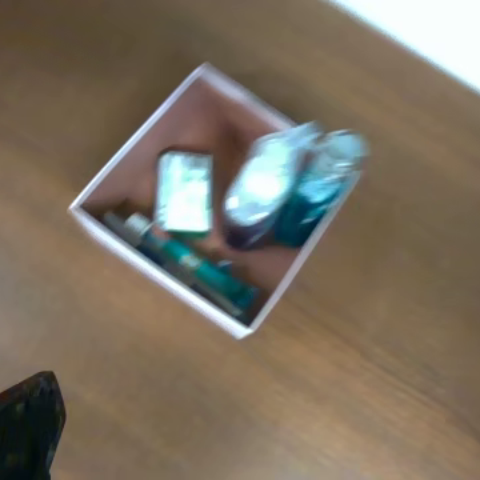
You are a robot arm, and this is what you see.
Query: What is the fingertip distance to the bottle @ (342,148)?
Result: 0.266 m
